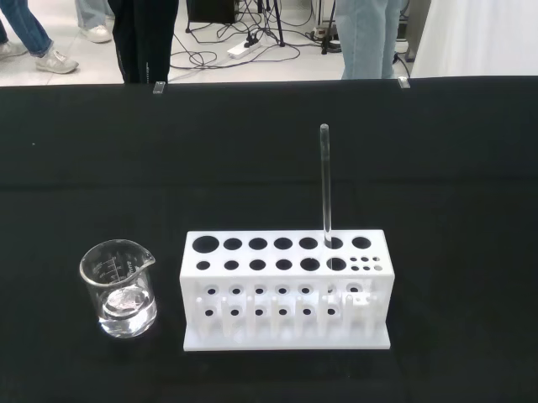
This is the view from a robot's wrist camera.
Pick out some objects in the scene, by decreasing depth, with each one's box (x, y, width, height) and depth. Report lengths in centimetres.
white power strip: [228, 40, 33, 19], 290.0 cm
black tripod: [322, 0, 14, 55], 289.8 cm
glass beaker: [80, 239, 77, 99], 59.0 cm
glass stirring rod: [320, 124, 12, 125], 47.4 cm

